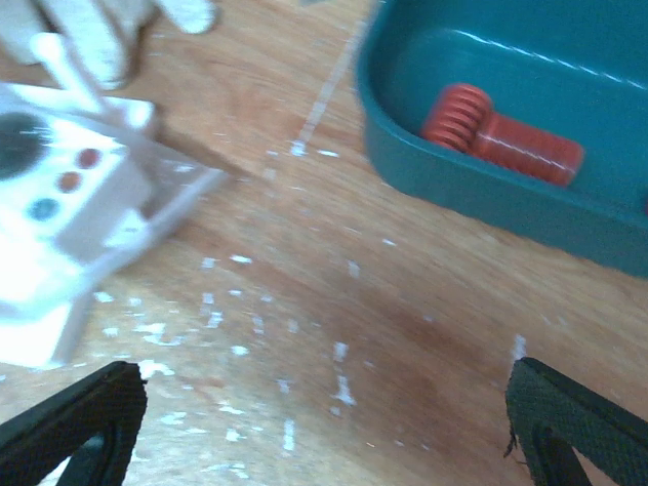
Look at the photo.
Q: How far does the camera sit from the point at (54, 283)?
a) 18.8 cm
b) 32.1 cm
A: a)
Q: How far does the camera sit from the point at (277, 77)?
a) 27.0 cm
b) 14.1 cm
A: a)
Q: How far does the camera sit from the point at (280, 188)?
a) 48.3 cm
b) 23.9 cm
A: b)
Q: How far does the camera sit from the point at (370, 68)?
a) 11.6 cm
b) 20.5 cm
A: b)
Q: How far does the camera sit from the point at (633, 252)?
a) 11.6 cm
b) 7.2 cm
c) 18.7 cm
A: c)
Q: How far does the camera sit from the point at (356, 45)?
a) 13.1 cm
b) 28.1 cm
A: b)
